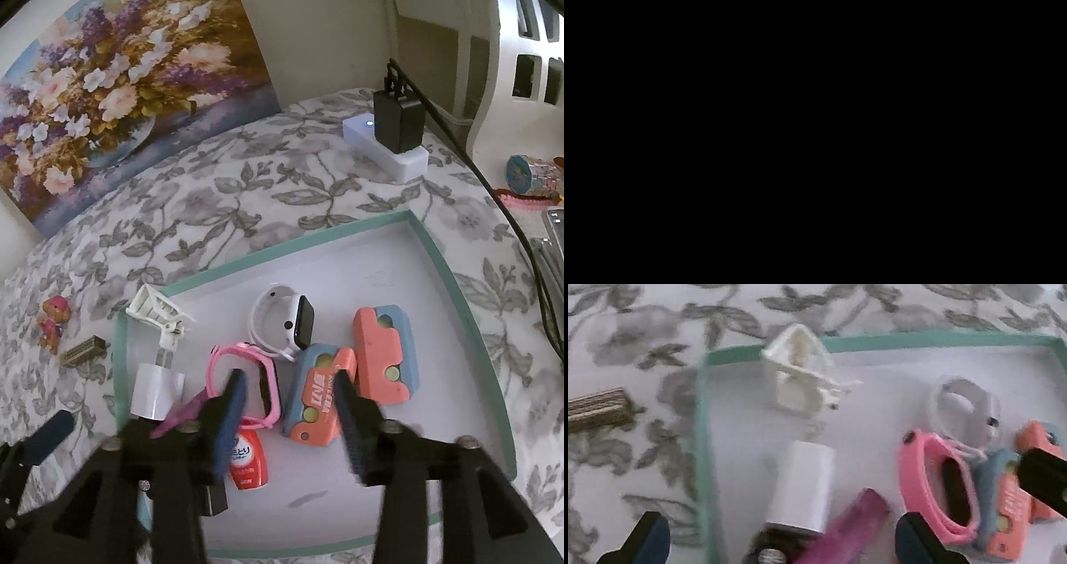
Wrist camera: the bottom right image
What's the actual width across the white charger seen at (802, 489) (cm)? Roughly 2.7 centimeters
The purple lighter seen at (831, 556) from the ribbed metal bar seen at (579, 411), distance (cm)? Roughly 17.7 centimeters
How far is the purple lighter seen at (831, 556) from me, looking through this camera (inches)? Roughly 6.4 inches
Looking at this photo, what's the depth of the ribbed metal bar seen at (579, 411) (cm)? Roughly 20.7 centimeters
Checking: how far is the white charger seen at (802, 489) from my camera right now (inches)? Roughly 6.5 inches
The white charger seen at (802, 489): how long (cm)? Roughly 4.2 centimeters
